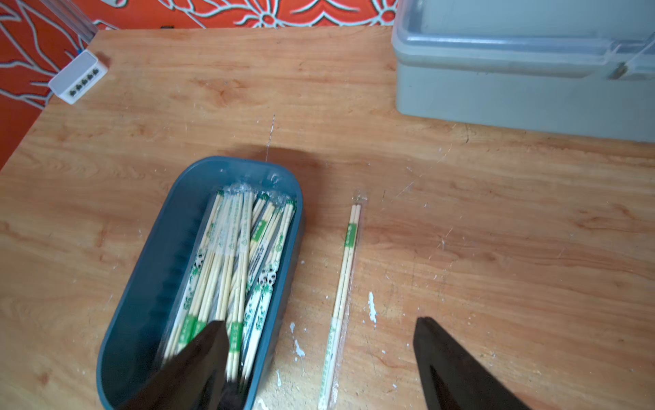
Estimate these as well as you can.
Would a 20 cm advance of the TCP along its approach vector fall short of the blue storage box at pixel (140, 320)? (yes/no)
No
Which way to the blue storage box at pixel (140, 320) from the tool tip, left or right?
Left
